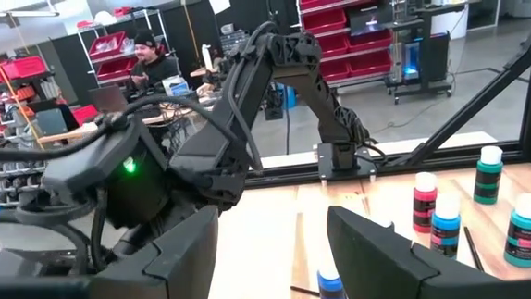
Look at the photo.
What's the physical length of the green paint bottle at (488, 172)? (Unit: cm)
10 cm
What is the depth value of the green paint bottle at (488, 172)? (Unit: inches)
20 in
